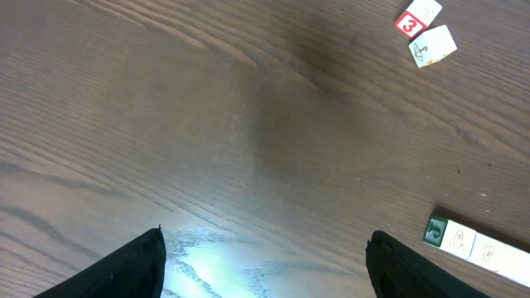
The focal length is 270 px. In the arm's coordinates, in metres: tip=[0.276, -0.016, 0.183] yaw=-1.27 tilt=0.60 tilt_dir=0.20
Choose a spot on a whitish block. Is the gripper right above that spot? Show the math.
Whitish block: pixel (433, 45)
Spot straight below the gripper: (252, 206)
Gap right in the picture: about 0.190 m
Gap up in the picture: about 0.174 m
Picture right, in the arm's axes = (cos(yaw), sin(yaw)) = (cos(-1.27), sin(-1.27)) = (0.296, -0.955)
Picture up, in the arm's axes = (-sin(yaw), cos(yaw)) = (0.955, 0.296)
Move = gap right * picture right + gap up * picture up = 0.190 * (0.296, -0.955) + 0.174 * (0.955, 0.296) = (0.222, -0.130) m
Goal = tip + move = (0.276, -0.016) + (0.222, -0.130) = (0.498, -0.146) m
Distance to move = sqrt(0.222^2 + (-0.130)^2) = 0.257 m
Lined up (within 0.02 m)? 0.257 >= 0.02, so no
